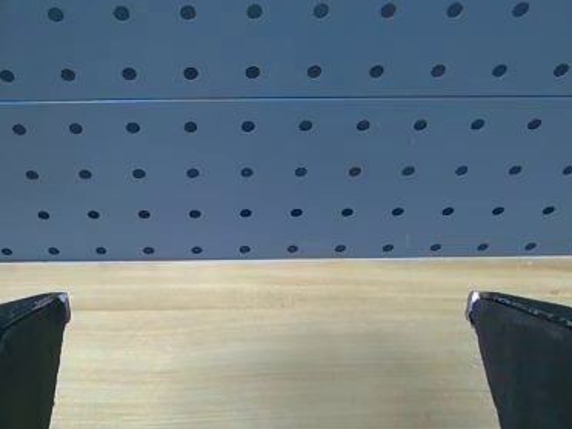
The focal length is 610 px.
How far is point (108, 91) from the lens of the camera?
0.254 metres

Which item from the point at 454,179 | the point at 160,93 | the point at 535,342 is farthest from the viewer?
the point at 454,179

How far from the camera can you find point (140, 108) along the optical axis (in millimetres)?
261

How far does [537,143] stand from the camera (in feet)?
0.950

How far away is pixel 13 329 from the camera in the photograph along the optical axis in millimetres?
76

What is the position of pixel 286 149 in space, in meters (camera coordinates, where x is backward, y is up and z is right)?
(-0.281, 0.029, 0.000)

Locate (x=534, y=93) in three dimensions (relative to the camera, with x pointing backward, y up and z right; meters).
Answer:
(-0.272, 0.051, 0.104)

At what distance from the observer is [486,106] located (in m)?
0.274

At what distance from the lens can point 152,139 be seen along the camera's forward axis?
271mm

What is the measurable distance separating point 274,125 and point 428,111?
0.066 meters

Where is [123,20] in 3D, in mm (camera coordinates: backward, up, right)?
(-235, 75, -63)

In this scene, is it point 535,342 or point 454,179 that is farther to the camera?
point 454,179

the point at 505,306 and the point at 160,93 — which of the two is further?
the point at 160,93

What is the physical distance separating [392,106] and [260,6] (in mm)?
73

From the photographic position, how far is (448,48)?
255mm

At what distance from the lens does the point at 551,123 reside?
283mm

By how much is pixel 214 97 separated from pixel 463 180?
126 millimetres

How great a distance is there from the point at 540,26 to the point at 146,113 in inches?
6.36

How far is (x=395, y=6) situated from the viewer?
9.54 inches

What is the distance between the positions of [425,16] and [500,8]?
1.11 inches

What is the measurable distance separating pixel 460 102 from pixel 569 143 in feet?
0.194

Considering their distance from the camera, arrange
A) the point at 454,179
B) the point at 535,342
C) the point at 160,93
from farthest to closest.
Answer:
the point at 454,179, the point at 160,93, the point at 535,342

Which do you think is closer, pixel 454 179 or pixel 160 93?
pixel 160 93
